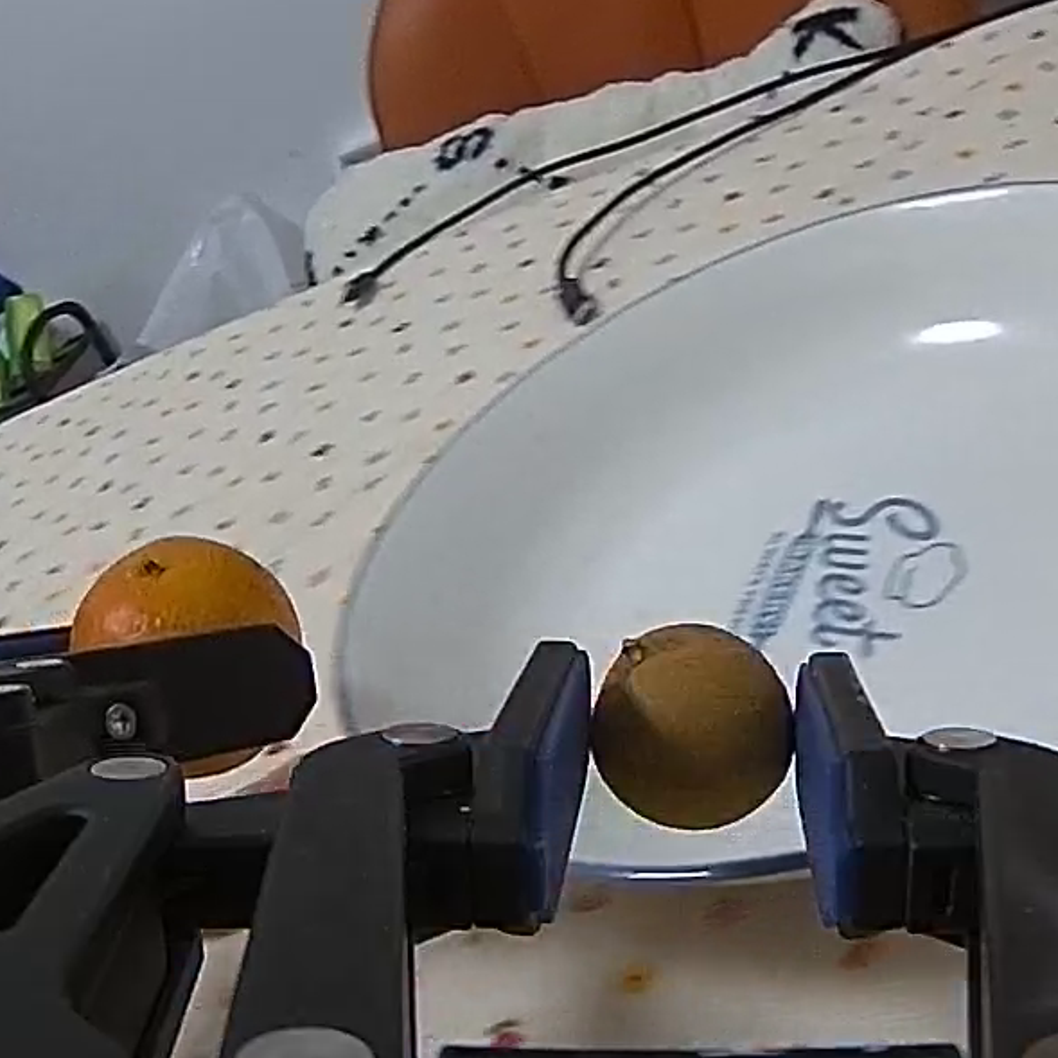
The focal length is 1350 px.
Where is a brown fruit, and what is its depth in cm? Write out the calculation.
Pixel: (692, 726)
Endpoints: (692, 624), (692, 832)
Span in the image = 832 − 624 = 208 px
Physical span ≈ 2.1 cm
Distance from the camera = focal length × physical span ÷ span in the image = 1350 × 2.1 ÷ 208 = 13.6 cm
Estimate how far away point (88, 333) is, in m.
1.961
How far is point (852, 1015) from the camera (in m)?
0.190
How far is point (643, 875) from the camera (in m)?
0.181
